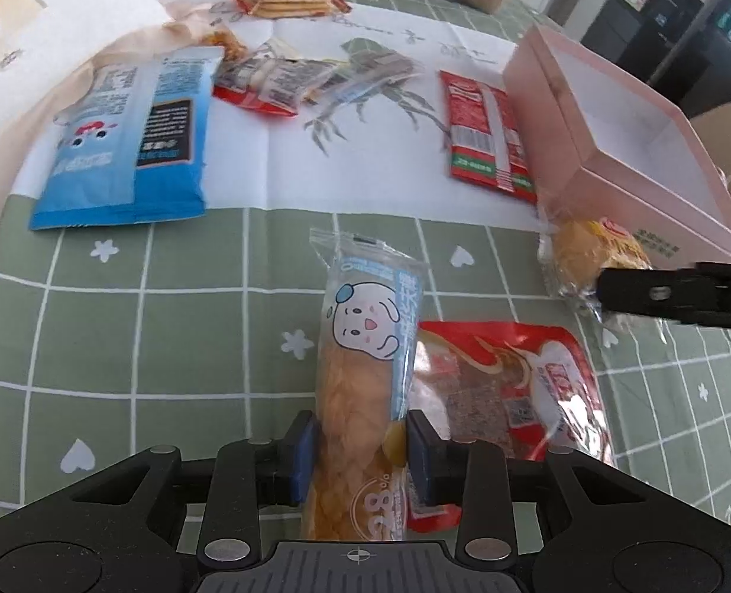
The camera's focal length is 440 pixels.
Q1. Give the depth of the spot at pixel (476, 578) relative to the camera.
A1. 0.052 m.

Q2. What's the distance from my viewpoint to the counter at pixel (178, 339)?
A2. 0.179 m.

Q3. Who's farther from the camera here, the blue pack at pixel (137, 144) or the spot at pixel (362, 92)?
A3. The spot at pixel (362, 92).

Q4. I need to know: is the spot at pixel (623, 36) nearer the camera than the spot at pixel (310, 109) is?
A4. No.

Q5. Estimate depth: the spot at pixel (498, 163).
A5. 0.288 m.

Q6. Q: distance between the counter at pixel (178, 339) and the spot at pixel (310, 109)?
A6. 0.179 m.

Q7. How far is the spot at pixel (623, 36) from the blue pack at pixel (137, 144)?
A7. 2.386 m.

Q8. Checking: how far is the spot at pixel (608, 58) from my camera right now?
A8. 1.801 m.

